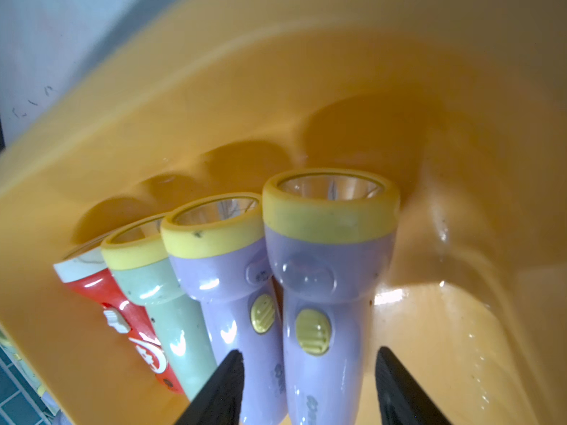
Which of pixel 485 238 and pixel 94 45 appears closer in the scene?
pixel 485 238

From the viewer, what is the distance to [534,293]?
82mm

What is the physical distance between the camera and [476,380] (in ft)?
0.34

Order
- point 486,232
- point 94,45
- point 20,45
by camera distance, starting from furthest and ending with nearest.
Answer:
1. point 20,45
2. point 94,45
3. point 486,232

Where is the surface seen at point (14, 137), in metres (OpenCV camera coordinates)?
(-0.226, -0.058, 0.224)

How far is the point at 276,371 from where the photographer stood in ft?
0.39

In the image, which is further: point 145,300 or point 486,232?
point 145,300

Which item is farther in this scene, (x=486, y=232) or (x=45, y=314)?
(x=45, y=314)

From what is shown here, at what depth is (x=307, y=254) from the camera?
2.71 inches

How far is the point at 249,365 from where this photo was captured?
0.369ft

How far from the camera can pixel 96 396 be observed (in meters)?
0.17

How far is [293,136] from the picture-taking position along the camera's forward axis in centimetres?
10.3

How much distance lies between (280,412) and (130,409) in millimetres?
126

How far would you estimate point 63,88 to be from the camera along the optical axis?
0.17 m

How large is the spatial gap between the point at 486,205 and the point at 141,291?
0.15 metres

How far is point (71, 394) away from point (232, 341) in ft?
0.43

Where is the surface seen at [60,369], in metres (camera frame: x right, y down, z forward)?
(-0.136, 0.090, 0.157)

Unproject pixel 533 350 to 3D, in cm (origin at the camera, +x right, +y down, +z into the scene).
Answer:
(9.9, 5.1, 8.7)

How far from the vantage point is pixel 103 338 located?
172 mm

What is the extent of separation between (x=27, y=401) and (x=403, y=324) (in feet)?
3.13

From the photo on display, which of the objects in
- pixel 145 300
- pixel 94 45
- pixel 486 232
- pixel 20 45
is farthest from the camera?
pixel 20 45

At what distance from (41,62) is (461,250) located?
262mm

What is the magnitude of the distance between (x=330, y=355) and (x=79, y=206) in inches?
6.08
